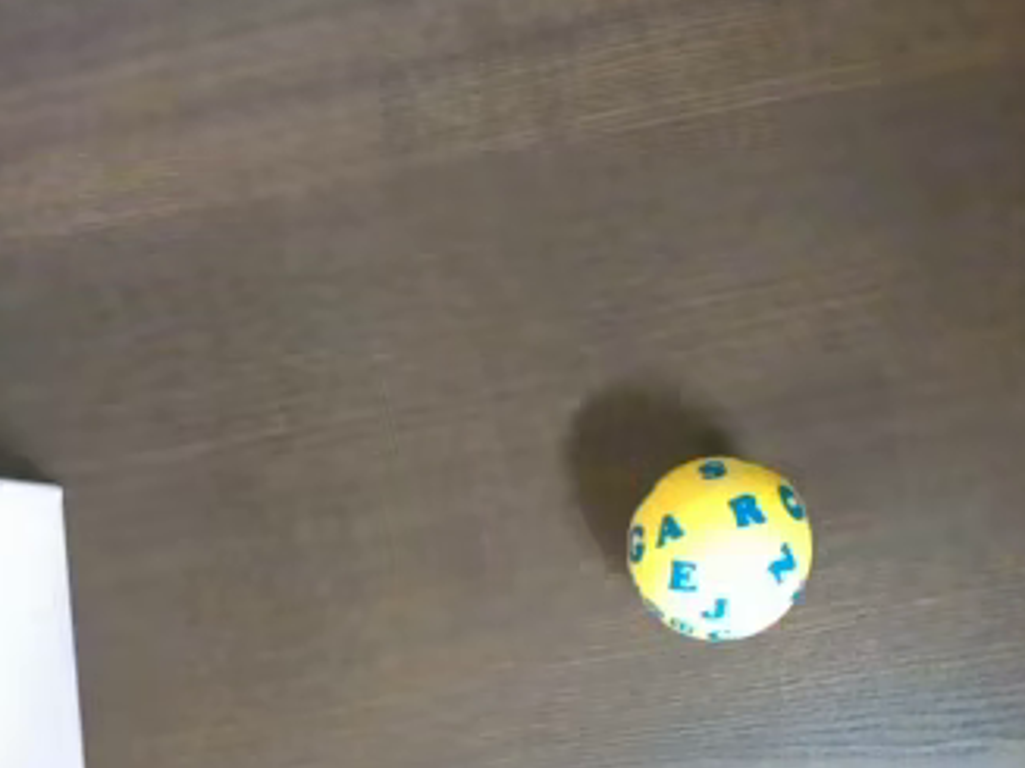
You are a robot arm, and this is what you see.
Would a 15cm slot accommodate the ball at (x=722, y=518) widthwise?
yes
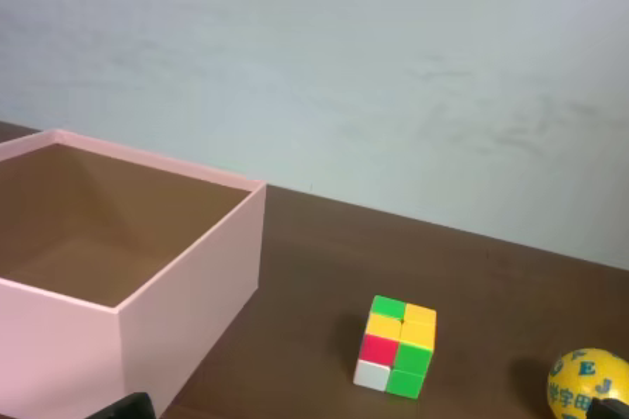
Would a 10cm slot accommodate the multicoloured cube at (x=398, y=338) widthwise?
yes
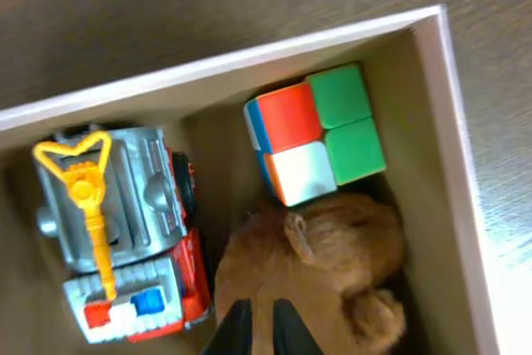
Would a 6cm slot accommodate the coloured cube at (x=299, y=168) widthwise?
yes
